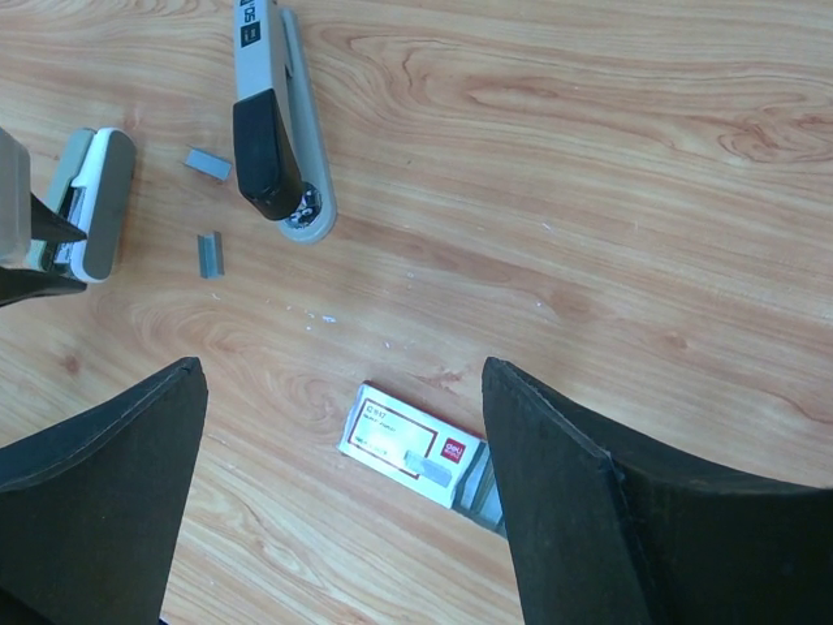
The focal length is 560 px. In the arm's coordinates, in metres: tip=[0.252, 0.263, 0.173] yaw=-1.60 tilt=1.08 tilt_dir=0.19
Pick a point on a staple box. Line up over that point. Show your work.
Staple box: at (409, 442)
Going straight down, the gripper lands at: (445, 387)
Gap right in the image ≈ -0.017 m
Gap up in the image ≈ -0.028 m
Image right, in the arm's axes = (cos(yaw), sin(yaw)) = (cos(-1.60), sin(-1.60)) = (-0.029, -1.000)
Image up, in the arm's axes = (-sin(yaw), cos(yaw)) = (1.000, -0.029)
Move = gap right · image right + gap up · image up = -0.017 · (-0.029, -1.000) + (-0.028) · (1.000, -0.029) = (-0.028, 0.018) m
Target = tip + move = (0.252, 0.263) + (-0.028, 0.018) = (0.224, 0.281) m
Length of the move = √((-0.028)² + 0.018²) = 0.033 m
Lined up before the move (within 0.02 m)? 0.033 ≥ 0.02, so no
